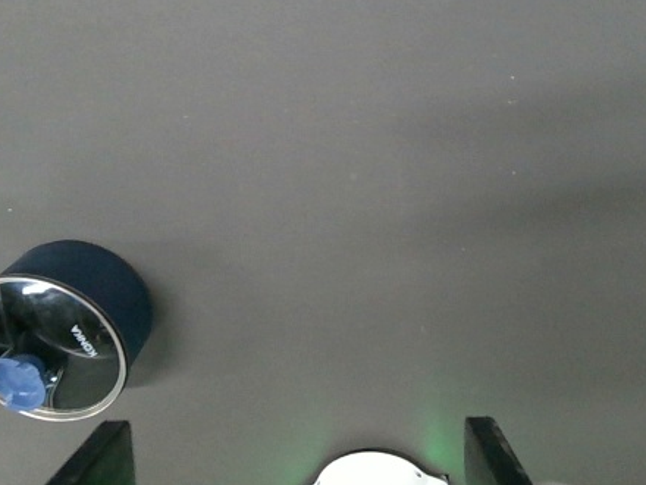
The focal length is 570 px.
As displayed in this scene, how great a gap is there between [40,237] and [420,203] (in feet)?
1.291

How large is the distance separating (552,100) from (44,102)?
1.509ft

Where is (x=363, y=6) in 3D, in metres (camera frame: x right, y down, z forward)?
(0.034, -0.195, 0.467)

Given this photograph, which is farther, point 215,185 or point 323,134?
point 215,185

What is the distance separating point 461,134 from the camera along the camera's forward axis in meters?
0.506

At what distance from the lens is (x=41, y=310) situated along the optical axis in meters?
0.541

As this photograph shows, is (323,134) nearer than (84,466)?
No

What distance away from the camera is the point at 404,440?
0.673 metres

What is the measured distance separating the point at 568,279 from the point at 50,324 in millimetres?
506

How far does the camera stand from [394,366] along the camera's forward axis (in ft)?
2.059

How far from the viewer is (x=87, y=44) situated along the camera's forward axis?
504 millimetres

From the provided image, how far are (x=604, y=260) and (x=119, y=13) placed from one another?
1.643 ft

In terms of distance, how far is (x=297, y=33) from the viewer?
482 mm

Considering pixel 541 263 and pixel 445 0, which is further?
pixel 541 263

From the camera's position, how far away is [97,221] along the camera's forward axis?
0.583 metres

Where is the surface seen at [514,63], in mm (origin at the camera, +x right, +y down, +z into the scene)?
(162, -151, 475)

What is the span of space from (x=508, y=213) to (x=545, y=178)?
1.82 inches

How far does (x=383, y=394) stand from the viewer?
2.119 feet

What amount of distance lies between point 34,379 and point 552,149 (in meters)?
0.514

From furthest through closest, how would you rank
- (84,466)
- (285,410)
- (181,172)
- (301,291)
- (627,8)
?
(285,410) → (301,291) → (181,172) → (627,8) → (84,466)

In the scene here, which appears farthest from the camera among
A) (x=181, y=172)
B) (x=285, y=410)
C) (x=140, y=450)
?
(x=140, y=450)

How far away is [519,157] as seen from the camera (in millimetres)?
510

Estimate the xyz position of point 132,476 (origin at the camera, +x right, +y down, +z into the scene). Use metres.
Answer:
(-0.052, 0.065, 0.158)
